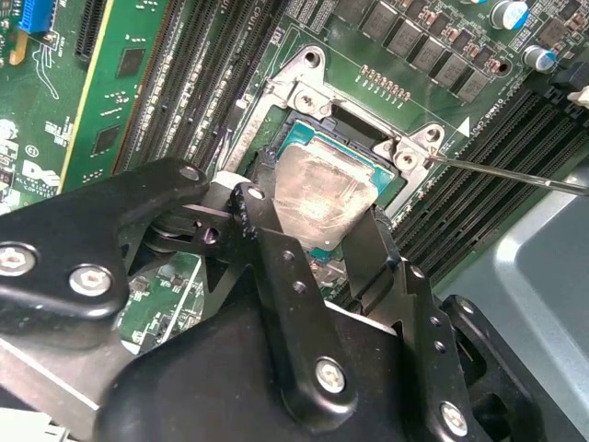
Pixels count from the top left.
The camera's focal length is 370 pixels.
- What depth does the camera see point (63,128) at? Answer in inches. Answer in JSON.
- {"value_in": 5.7}
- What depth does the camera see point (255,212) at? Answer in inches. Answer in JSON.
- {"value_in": 4.0}
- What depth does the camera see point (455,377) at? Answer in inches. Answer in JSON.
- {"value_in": 3.1}
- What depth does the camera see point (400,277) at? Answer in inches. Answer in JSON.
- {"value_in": 4.5}
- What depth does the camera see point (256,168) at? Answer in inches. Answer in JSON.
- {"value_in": 5.2}
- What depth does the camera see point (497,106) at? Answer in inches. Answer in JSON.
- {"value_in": 5.4}
